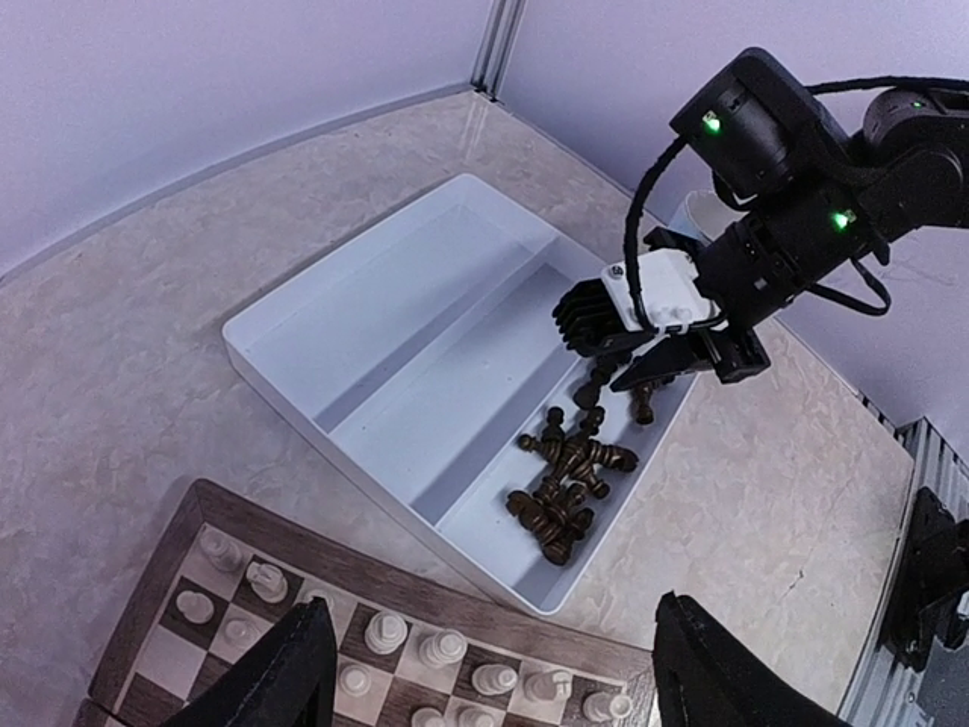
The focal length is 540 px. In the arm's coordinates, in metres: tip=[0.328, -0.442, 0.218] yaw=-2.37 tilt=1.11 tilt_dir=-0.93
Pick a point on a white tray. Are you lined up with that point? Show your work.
White tray: pixel (445, 394)
Spot straight below the gripper: (405, 676)
Offset right in the image ≈ 0.021 m
Offset up in the image ≈ 0.187 m
Image right, in the arm's axes = (cos(yaw), sin(yaw)) = (cos(-2.37), sin(-2.37)) = (-0.717, -0.697)
Image up, in the arm's axes = (-sin(yaw), cos(yaw)) = (0.697, -0.717)
Move = offset right × image right + offset up × image up = 0.021 × (-0.717, -0.697) + 0.187 × (0.697, -0.717) = (0.115, -0.149) m
Goal = tip + move = (0.328, -0.442) + (0.115, -0.149) = (0.443, -0.591) m
Distance to move = √(0.115² + (-0.149)²) = 0.188 m
Lined up (within 0.02 m)? 0.188 ≥ 0.02, so no
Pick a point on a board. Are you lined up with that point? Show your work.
Board: pixel (143, 685)
Spot straight below the gripper: (405, 676)
Offset right in the image ≈ -0.135 m
Offset up in the image ≈ -0.024 m
Image right, in the arm's axes = (cos(yaw), sin(yaw)) = (cos(-2.37), sin(-2.37)) = (-0.717, -0.697)
Image up, in the arm's axes = (-sin(yaw), cos(yaw)) = (0.697, -0.717)
Move = offset right × image right + offset up × image up = -0.135 × (-0.717, -0.697) + (-0.024) × (0.697, -0.717) = (0.080, 0.111) m
Goal = tip + move = (0.328, -0.442) + (0.080, 0.111) = (0.408, -0.331) m
Distance to move = √(0.080² + 0.111²) = 0.137 m
Lined up (within 0.02 m)? 0.137 ≥ 0.02, so no
